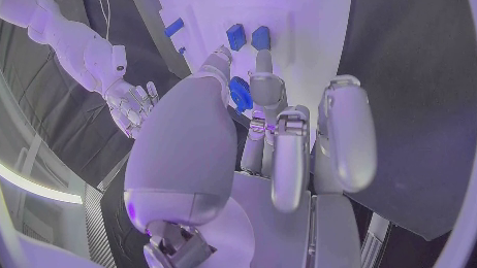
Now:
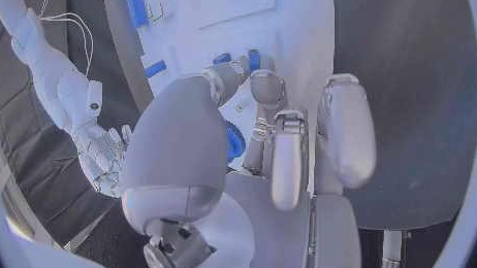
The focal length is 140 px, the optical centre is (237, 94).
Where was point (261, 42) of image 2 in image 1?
[273, 20]
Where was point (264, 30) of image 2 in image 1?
[277, 9]
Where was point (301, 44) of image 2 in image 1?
[312, 31]
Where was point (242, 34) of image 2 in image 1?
[255, 8]
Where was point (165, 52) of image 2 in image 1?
[182, 11]
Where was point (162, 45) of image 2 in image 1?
[179, 4]
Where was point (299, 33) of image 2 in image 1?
[311, 20]
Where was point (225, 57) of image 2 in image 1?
[239, 28]
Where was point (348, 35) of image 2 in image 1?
[361, 36]
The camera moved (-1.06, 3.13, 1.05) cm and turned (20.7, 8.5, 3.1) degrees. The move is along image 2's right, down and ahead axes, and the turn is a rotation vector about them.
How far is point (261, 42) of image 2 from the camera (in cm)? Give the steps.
Same point in image 1: (273, 20)
Lens distortion: too large to triangulate
Estimated depth ≈ 13.5 cm
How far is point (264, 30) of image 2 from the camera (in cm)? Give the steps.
Same point in image 1: (277, 9)
Lens distortion: too large to triangulate
Estimated depth ≈ 12.8 cm
